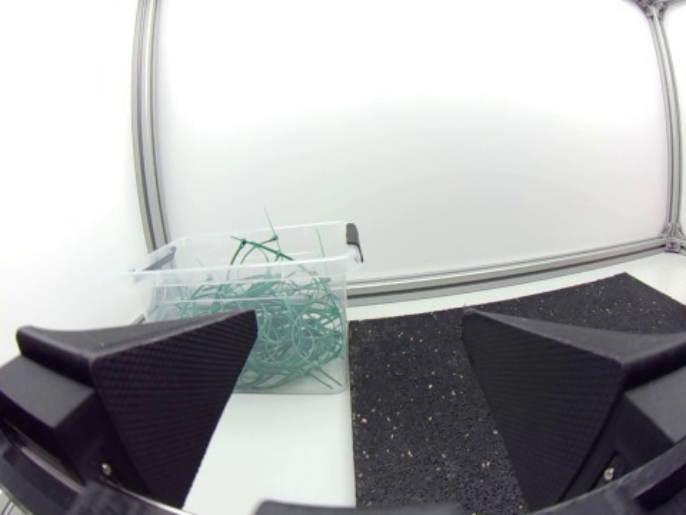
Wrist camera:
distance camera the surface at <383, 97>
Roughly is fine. approx. 0.54 meters
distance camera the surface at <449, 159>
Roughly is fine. approx. 0.57 meters
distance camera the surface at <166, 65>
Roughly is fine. approx. 0.51 meters
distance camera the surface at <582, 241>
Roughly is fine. approx. 0.62 meters
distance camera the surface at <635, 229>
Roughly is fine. approx. 0.61 meters
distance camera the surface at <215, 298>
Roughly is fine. approx. 0.32 meters
